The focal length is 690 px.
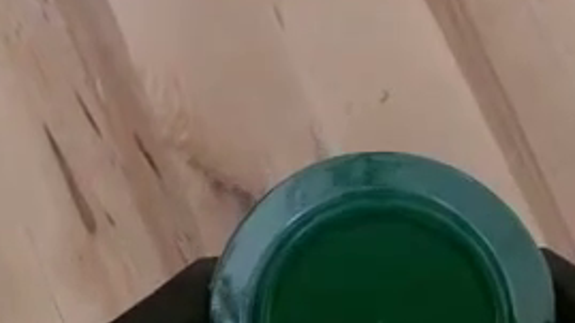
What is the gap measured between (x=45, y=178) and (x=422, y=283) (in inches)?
5.88

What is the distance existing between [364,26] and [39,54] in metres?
0.10

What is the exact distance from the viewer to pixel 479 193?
87 mm

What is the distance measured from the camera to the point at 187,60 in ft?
0.68

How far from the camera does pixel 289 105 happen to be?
0.666ft

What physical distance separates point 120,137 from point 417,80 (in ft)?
0.29

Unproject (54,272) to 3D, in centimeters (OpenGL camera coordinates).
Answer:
(-6.6, -3.2, -20.0)

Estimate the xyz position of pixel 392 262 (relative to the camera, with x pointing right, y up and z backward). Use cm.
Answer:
(1.3, -1.2, -8.5)

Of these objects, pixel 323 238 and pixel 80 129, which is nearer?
pixel 323 238

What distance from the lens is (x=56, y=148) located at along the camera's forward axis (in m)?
0.21

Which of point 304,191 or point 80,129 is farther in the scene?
point 80,129

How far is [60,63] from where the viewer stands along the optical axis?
212 millimetres

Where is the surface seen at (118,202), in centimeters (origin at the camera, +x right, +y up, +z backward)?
(-4.9, -1.2, -20.2)

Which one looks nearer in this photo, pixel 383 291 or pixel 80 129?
pixel 383 291

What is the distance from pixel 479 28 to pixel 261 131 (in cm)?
7.1

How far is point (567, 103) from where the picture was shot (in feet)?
0.64

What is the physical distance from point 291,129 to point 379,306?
0.395ft

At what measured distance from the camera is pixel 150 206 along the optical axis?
201 mm

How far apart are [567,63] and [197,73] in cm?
10.8

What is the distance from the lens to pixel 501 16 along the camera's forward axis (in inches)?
7.97

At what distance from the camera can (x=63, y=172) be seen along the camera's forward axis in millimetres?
205
